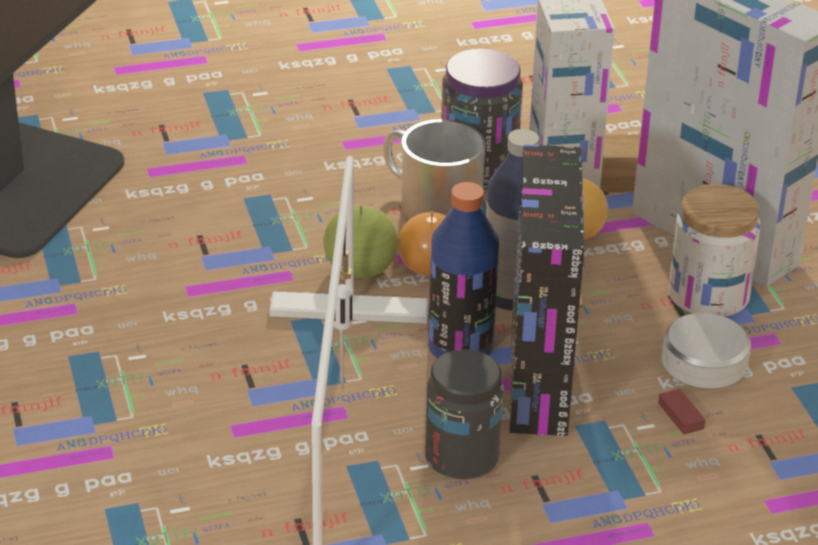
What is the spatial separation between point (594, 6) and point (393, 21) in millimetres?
450

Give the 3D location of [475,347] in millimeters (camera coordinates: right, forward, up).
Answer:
(66, 2006, -74)

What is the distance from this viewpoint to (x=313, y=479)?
1.691 metres

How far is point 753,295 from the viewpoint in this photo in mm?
2117

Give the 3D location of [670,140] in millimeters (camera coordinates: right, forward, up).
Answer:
(275, 2142, 139)

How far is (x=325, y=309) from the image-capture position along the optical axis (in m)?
2.064

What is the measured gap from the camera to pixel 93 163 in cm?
227.1

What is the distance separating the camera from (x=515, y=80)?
219.6cm

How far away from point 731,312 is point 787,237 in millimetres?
105

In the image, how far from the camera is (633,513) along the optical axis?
1.852 m

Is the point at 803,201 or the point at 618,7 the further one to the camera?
the point at 618,7

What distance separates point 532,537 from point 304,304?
38.7 cm

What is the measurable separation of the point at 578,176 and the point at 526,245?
0.123 meters

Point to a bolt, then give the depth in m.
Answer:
(345, 267), 1.960 m

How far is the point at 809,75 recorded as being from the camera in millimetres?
1987

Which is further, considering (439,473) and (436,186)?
(436,186)

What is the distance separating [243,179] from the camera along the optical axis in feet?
7.446

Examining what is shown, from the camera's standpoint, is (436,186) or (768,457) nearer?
(768,457)
